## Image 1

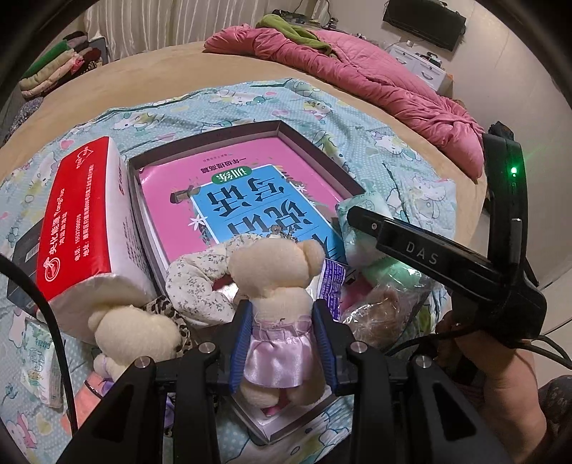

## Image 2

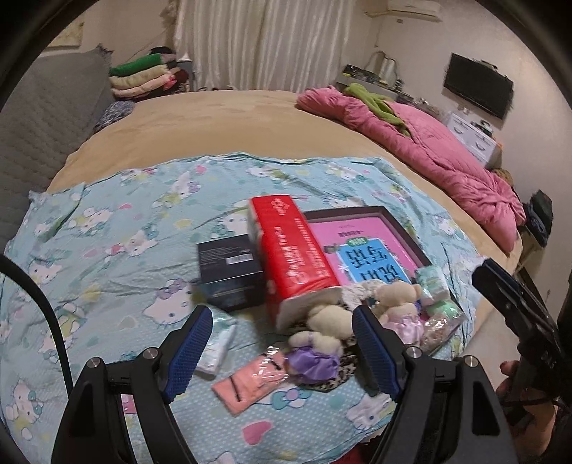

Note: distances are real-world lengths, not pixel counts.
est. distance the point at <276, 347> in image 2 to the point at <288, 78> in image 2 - 311.1 cm
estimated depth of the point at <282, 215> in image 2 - 29.8 cm
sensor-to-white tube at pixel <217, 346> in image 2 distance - 23.0 cm
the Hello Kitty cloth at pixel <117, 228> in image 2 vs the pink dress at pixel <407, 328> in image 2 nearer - The pink dress
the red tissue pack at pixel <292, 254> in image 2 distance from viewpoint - 25.3 cm
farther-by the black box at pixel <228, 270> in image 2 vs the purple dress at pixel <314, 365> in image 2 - 3.6 cm
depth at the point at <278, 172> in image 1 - 26.6 cm
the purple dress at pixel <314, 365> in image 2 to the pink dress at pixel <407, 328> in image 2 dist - 12.0 cm
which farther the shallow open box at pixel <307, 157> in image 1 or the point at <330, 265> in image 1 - The shallow open box at pixel <307, 157> in image 1
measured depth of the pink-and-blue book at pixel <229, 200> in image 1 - 22.5 cm
